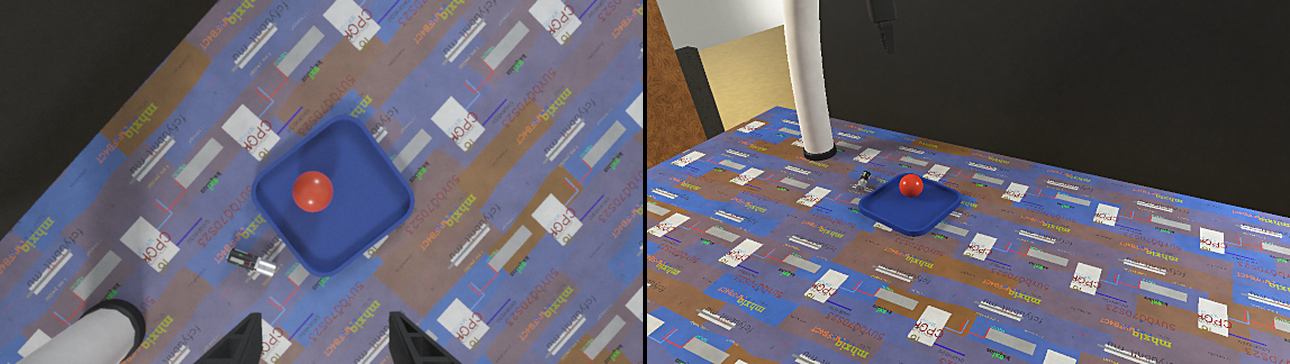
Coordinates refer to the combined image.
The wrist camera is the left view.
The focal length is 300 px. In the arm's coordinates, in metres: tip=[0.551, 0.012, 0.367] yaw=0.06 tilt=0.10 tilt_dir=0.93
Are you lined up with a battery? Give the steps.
Battery: pixel (251, 262)
Where the gripper would land: (309, 207)
Gap right in the image ≈ -0.084 m
Gap up in the image ≈ -0.082 m
Image right, in the arm's axes = (cos(yaw), sin(yaw)) = (cos(0.06), sin(0.06)) = (0.998, 0.060)
Image up, in the arm's axes = (-sin(yaw), cos(yaw)) = (-0.060, 0.998)
Move = gap right × image right + gap up × image up = -0.084 × (0.998, 0.060) + (-0.082) × (-0.060, 0.998) = (-0.079, -0.087) m
Target = tip + move = (0.551, 0.012) + (-0.079, -0.087) = (0.472, -0.075) m
Length of the move = √((-0.079)² + (-0.087)²) = 0.118 m
Lined up (within 0.02 m)? 0.118 ≥ 0.02, so no
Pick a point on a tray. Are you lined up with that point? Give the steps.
Tray: pixel (353, 204)
Where the gripper would land: (309, 207)
Gap right in the image ≈ 0.067 m
Gap up in the image ≈ -0.004 m
Image right, in the arm's axes = (cos(yaw), sin(yaw)) = (cos(0.06), sin(0.06)) = (0.998, 0.060)
Image up, in the arm's axes = (-sin(yaw), cos(yaw)) = (-0.060, 0.998)
Move = gap right × image right + gap up × image up = 0.067 × (0.998, 0.060) + (-0.004) × (-0.060, 0.998) = (0.067, 0.000) m
Target = tip + move = (0.551, 0.012) + (0.067, 0.000) = (0.618, 0.012) m
Length of the move = √(0.067² + 0.000²) = 0.067 m
Lined up (within 0.02 m)? 0.067 ≥ 0.02, so no
